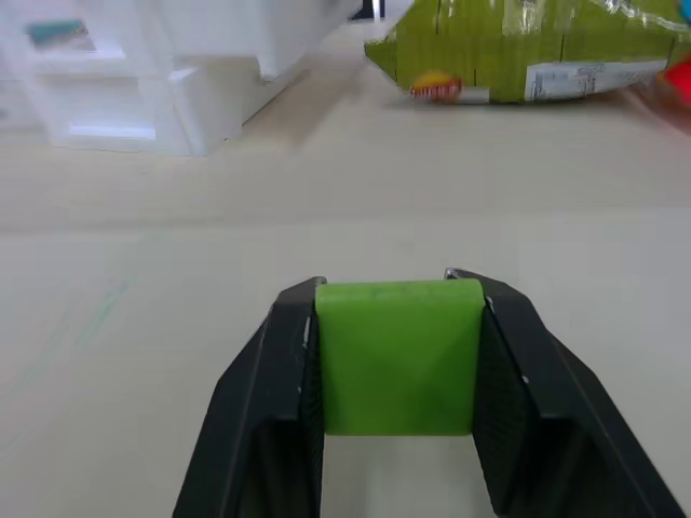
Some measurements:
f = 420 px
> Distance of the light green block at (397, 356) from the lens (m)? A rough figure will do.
0.07m
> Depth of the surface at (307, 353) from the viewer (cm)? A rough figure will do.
6cm
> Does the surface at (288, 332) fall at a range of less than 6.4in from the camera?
yes
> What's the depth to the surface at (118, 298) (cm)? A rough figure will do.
17cm
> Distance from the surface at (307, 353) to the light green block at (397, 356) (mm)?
19mm
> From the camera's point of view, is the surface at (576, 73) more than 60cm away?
no
